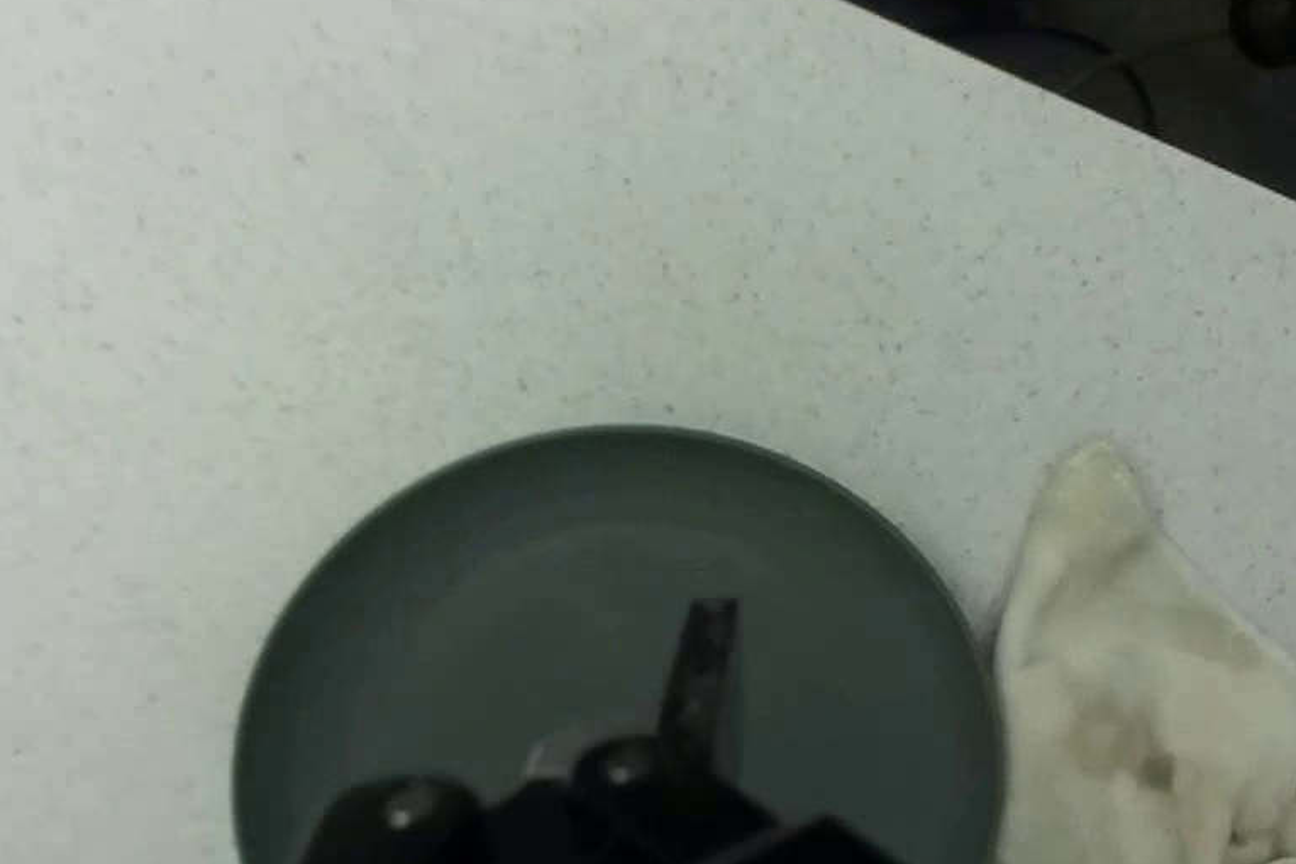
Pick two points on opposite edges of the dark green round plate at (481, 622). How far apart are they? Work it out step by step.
True size ≈ 23.5 cm
Opposite edges: (255, 670), (980, 665)
Size in pixels = √((980 − 255)² + (670 − 665)²) = 725 px
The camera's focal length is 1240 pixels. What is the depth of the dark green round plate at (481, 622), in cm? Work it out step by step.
Depth = focal length × true size ÷ size in pixels = 1240 × 23.5 ÷ 725 = 40.2 cm
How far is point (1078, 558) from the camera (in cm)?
43.0
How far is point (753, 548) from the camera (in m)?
0.43
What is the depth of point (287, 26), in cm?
39.0
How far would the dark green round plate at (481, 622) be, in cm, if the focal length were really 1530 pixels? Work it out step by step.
Depth = focal length × true size ÷ size in pixels = 1530 × 23.5 ÷ 725 = 49.6 cm
